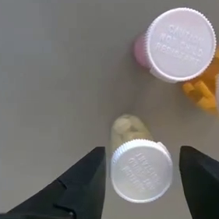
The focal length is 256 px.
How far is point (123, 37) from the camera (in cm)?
14.9
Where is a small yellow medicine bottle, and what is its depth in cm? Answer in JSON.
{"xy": [140, 167], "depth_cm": 9.9}
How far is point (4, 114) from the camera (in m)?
0.154
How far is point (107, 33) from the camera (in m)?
0.148
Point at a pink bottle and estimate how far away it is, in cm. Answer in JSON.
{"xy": [179, 34], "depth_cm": 9.1}
